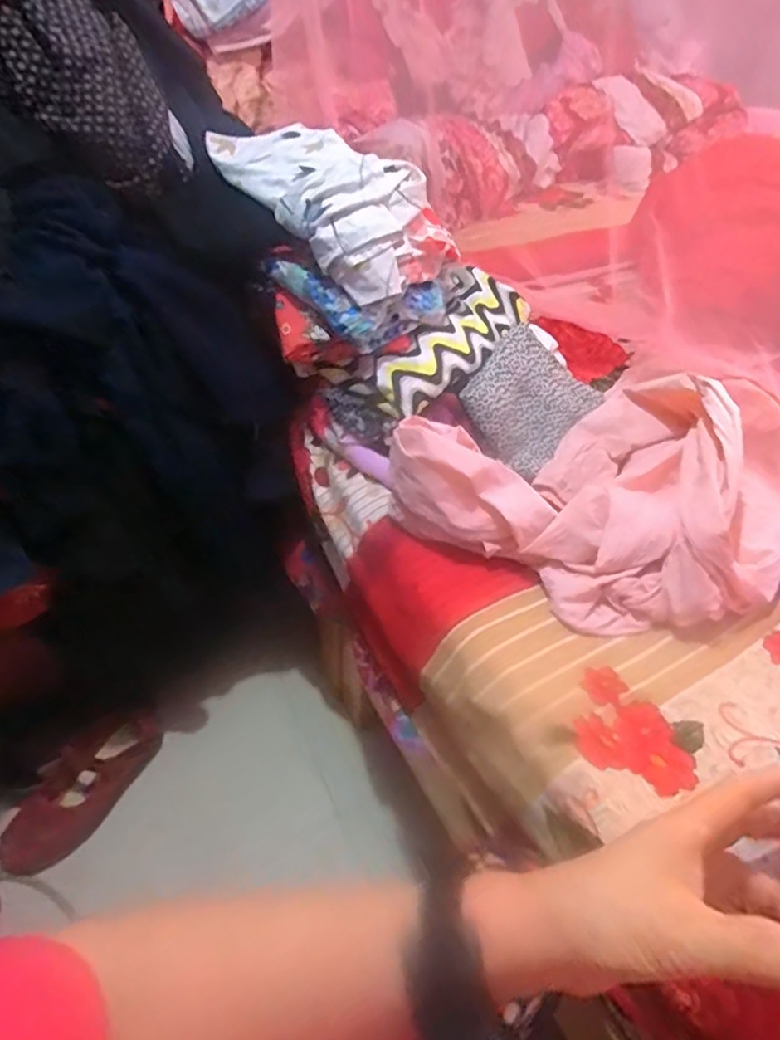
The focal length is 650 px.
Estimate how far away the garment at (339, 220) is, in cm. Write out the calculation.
Endpoints: (212, 133), (386, 301)
Real size ≈ 30.1 cm
Size in pixels = √((386 − 212)² + (301 − 133)²) = 242 px
Distance from the camera = focal length × real size ÷ size in pixels = 650 × 30.1 ÷ 242 = 80.8 cm
